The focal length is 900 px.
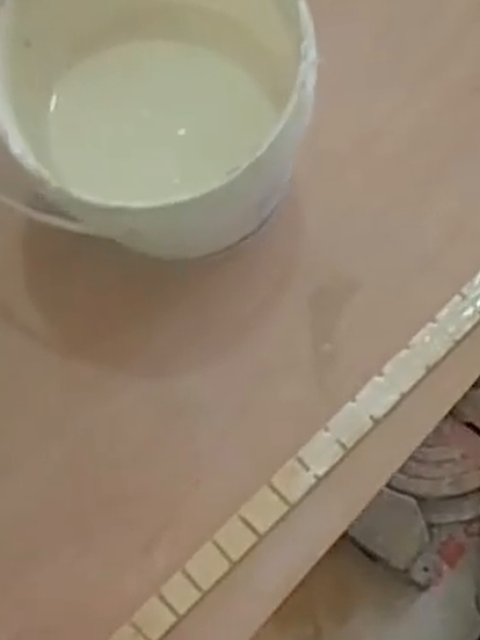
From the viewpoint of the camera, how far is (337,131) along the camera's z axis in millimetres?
569

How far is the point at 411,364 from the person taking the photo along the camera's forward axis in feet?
1.741

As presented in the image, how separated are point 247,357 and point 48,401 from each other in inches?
4.96

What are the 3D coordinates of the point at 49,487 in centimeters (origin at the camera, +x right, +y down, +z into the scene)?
(-11.6, 10.2, 54.6)

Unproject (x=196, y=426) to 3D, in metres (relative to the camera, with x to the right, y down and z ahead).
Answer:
(-0.026, 0.065, 0.547)

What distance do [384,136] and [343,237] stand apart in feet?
0.225

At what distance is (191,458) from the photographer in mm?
543

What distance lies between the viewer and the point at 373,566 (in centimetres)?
121.8

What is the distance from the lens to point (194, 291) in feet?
1.846

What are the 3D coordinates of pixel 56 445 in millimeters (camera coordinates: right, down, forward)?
(-113, 77, 551)

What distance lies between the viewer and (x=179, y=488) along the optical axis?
0.539 meters

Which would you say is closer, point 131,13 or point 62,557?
point 131,13

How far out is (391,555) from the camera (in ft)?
3.914

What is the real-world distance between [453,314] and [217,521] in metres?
0.186

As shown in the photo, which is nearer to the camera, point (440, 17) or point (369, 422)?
point (369, 422)

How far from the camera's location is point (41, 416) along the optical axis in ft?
1.819

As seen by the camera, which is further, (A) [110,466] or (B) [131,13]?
(A) [110,466]

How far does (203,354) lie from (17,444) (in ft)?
0.417

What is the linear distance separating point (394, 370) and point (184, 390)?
0.128 meters

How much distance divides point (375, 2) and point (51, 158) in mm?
229

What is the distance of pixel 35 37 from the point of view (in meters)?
0.484
